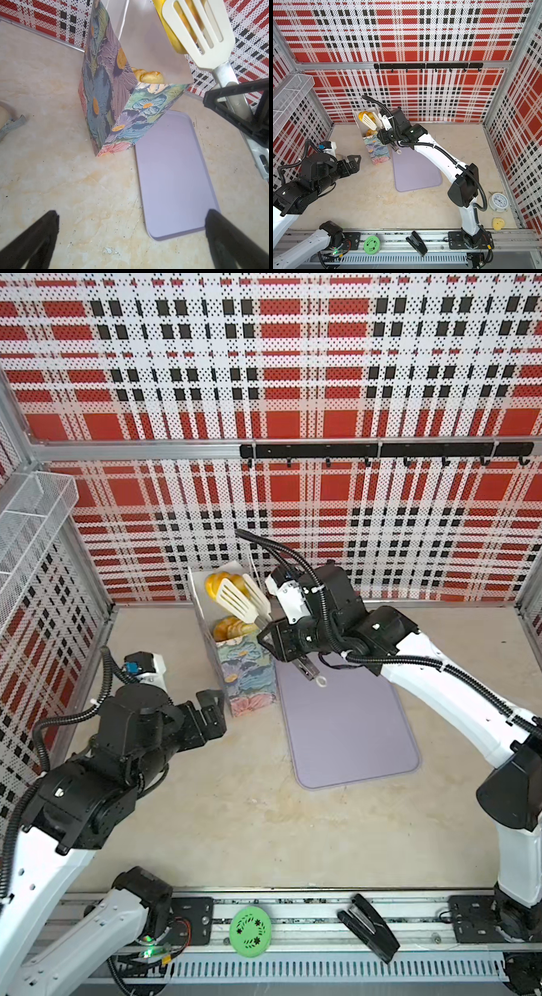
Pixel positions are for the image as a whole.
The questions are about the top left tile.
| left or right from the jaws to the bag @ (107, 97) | Left |
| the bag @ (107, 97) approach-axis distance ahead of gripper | 8 inches |
